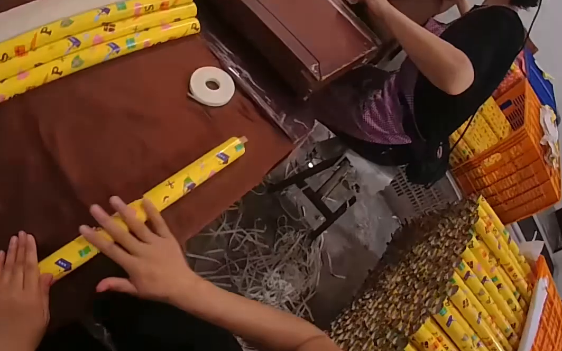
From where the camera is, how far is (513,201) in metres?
1.211

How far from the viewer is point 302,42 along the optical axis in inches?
22.13

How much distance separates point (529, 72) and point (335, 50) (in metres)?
1.820

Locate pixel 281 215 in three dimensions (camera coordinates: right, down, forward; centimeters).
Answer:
(0.2, 17.1, 138.7)

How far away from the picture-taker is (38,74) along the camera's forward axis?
0.366 m

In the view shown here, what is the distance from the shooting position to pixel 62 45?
38.7cm

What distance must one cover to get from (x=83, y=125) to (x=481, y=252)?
2.737 ft

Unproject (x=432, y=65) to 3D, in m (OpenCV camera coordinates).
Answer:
(0.311, -0.208, 0.572)

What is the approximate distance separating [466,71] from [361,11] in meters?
0.305

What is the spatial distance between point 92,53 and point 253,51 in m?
0.287

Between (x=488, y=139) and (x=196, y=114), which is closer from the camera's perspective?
(x=196, y=114)

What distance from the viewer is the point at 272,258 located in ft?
4.229

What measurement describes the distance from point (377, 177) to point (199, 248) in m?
0.684

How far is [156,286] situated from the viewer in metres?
0.363

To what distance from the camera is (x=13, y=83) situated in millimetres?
342

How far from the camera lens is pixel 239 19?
0.556 m

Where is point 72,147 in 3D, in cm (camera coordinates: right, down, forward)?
(-28.7, -3.4, 38.4)

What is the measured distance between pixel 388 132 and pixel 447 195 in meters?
0.858

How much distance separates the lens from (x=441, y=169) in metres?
1.000
